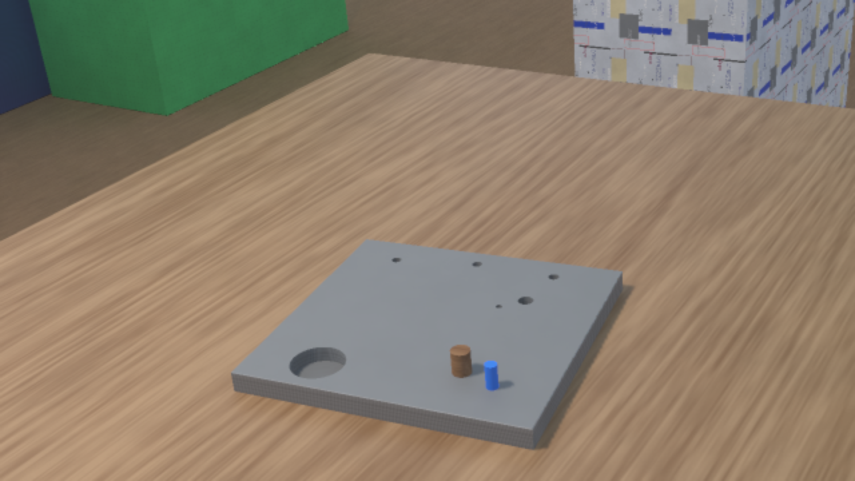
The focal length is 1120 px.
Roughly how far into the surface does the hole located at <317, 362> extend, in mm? 10
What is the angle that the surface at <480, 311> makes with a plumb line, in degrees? 90
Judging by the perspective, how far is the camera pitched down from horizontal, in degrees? 27
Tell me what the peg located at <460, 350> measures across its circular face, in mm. 12
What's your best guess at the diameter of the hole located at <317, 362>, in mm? 36
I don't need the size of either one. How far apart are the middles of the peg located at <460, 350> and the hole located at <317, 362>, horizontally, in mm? 92
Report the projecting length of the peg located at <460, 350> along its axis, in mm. 16
